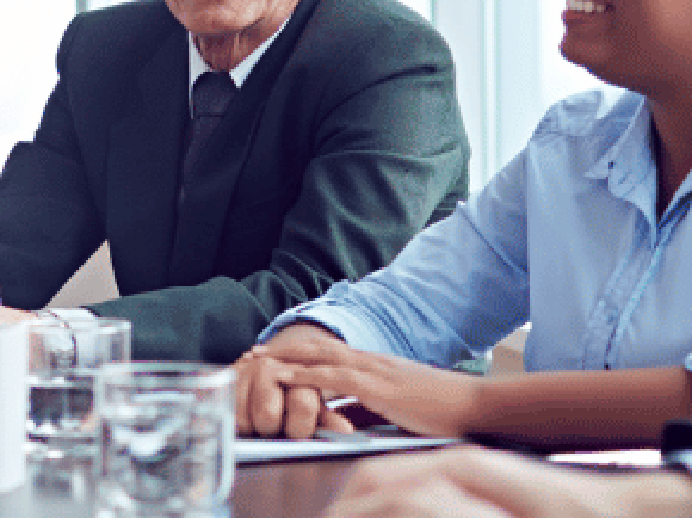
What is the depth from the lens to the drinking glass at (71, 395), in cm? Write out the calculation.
Edges: (80, 311), (80, 457)
True size across the view ≈ 12.2 cm
Size in pixels = 457 - 311 = 146 px
Focal length ≈ 1640 px
Distance = focal length · true size / size in pixels = 1640 · 12.2 / 146 = 137.0 cm
